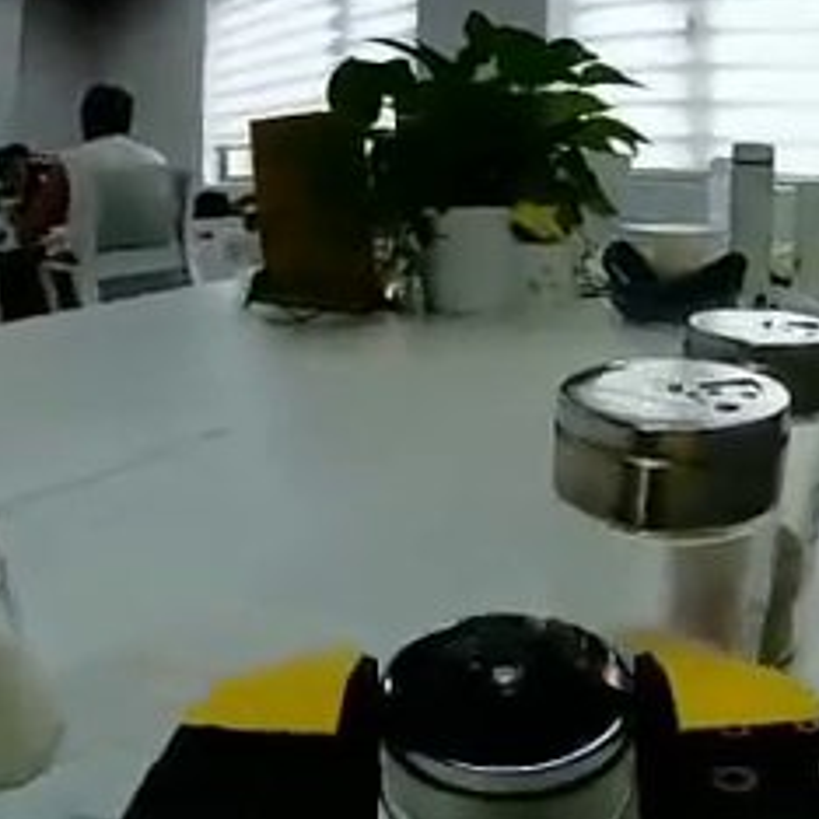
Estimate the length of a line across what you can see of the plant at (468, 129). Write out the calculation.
Physical size ≈ 28.6 cm
Edges: (370, 142), (610, 111)
Size in pixels = √((610 − 370)² + (142 − 111)²) = 242 px
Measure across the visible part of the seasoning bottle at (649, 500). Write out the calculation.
Physical size ≈ 4.6 cm
Edges: (558, 491), (774, 513)
Size in pixels = √((774 − 558)² + (513 − 491)²) = 217 px
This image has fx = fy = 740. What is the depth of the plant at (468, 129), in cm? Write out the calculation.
Distance = focal length × physical size / size in pixels = 740 × 28.6 / 242 = 87.5 cm
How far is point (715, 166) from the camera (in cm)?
169.9
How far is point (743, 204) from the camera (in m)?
1.006
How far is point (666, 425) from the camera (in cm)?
14.2
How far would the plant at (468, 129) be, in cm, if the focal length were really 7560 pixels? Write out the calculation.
Distance = focal length × physical size / size in pixels = 7560 × 28.6 / 242 = 893.5 cm
